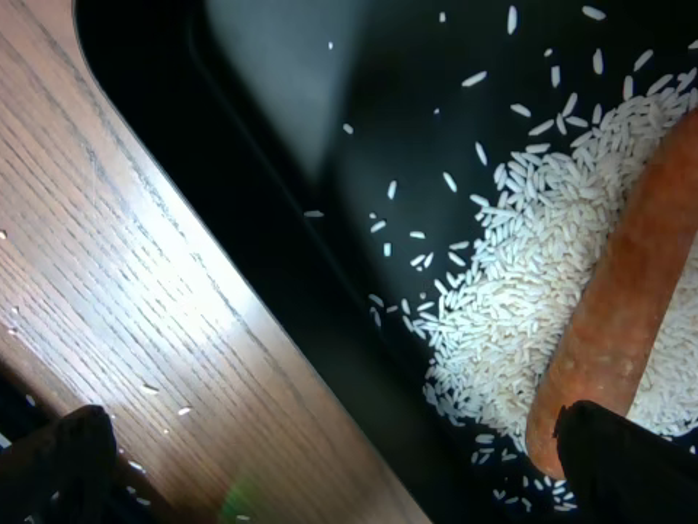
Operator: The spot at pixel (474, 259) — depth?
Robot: 16.3 cm
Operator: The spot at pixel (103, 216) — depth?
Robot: 17.2 cm
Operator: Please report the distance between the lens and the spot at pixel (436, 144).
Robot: 14.8 cm
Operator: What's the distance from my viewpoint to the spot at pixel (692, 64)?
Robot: 13.3 cm
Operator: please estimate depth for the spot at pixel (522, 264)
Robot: 16.1 cm
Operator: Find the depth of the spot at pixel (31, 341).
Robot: 20.2 cm
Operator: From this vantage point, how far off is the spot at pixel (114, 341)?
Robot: 19.8 cm
